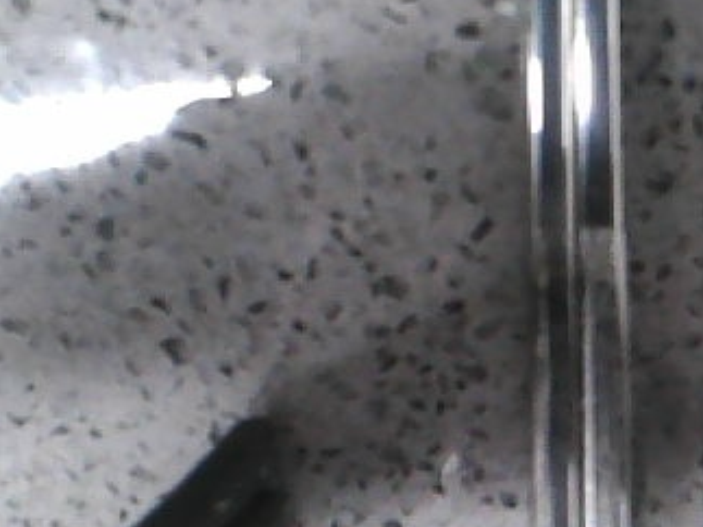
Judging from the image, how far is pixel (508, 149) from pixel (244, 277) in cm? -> Approx. 3.2 centimetres
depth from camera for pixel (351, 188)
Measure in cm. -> Approx. 11.4 centimetres
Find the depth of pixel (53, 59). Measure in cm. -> Approx. 11.0 centimetres
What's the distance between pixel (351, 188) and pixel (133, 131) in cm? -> Approx. 2.3 centimetres
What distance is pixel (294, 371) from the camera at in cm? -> Approx. 12.3 centimetres
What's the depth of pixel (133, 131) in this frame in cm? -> Approx. 11.3 centimetres
